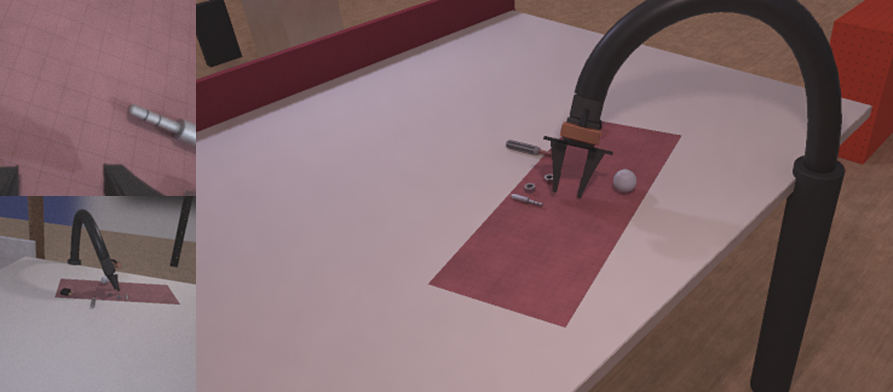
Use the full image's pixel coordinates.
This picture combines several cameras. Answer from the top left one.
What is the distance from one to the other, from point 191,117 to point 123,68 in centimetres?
5.0

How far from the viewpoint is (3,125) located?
11.4 cm

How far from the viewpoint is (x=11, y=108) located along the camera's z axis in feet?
0.386

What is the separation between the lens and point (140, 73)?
0.499 ft

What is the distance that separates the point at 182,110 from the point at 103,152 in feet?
0.190

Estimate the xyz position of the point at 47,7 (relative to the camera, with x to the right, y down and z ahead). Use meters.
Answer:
(-0.031, -0.056, 0.144)

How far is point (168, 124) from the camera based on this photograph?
0.137m

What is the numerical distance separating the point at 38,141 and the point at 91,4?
0.096 m

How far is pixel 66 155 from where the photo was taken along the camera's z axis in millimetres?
121

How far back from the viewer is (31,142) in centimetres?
11.6

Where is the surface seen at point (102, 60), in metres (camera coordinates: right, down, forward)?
(0.003, -0.022, 0.145)

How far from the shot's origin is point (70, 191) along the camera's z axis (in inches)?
4.58

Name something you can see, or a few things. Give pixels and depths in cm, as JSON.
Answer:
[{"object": "plug", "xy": [188, 133], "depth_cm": 13.6}]

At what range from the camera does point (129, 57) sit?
15.3cm
